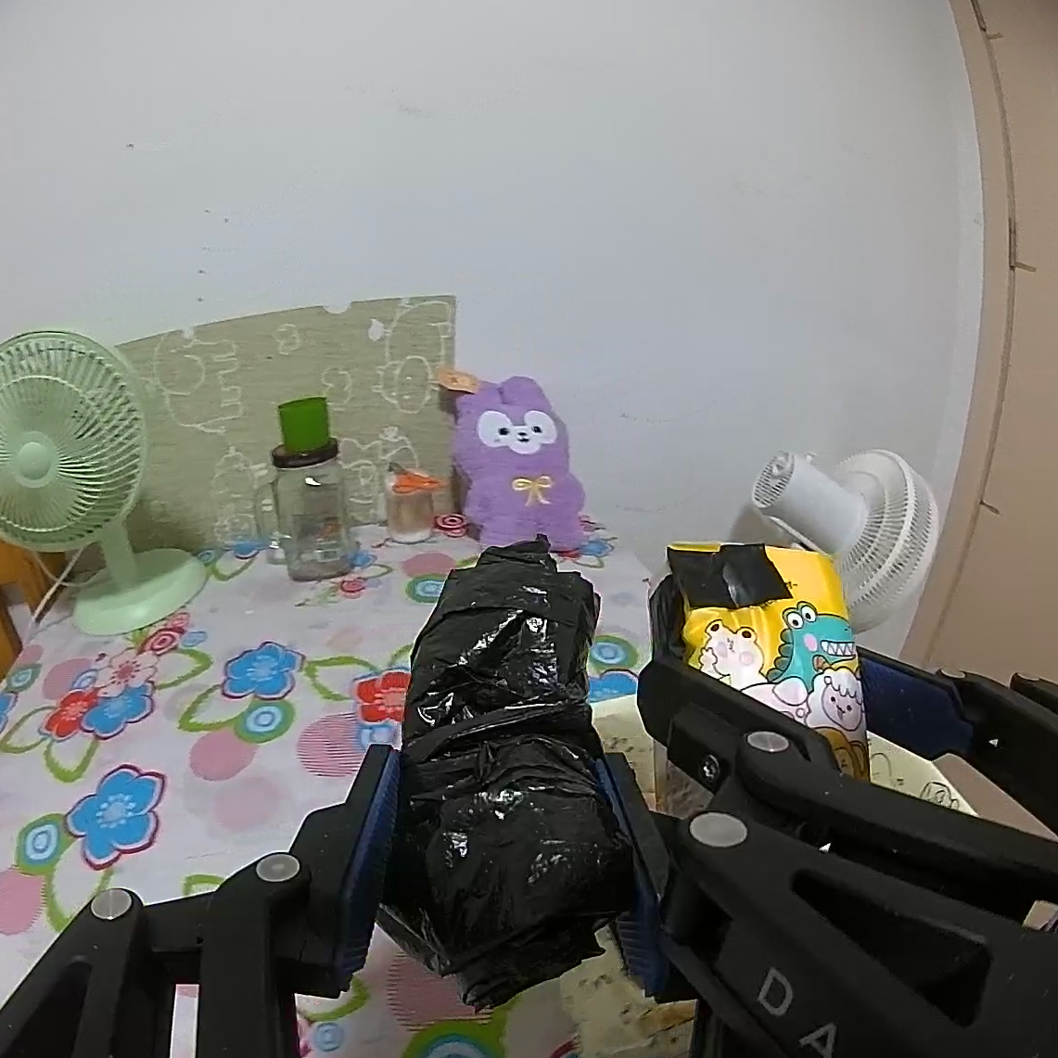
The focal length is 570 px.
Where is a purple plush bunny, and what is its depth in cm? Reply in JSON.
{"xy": [524, 491], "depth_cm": 60.5}
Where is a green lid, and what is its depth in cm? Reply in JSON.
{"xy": [302, 420], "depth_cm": 51.8}
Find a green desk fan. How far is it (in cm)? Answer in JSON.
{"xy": [50, 425], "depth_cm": 35.7}
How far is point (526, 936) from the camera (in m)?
0.077
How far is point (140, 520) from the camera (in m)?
0.638
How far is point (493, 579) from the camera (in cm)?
13.5
